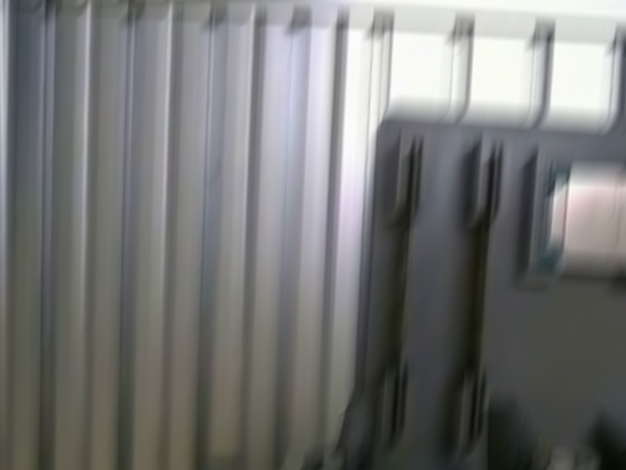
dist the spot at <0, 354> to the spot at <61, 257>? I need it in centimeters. about 5.9 cm
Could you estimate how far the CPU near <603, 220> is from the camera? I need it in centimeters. about 26.4 cm
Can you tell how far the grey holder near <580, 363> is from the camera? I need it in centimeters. about 28.0 cm
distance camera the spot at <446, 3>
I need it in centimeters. about 28.9 cm
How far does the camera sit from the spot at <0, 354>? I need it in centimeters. about 31.8 cm
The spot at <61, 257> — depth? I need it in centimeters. about 31.3 cm
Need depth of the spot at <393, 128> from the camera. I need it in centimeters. about 28.8 cm
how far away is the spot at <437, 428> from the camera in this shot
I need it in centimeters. about 28.8 cm
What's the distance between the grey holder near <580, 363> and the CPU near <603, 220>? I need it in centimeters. about 7.2 cm
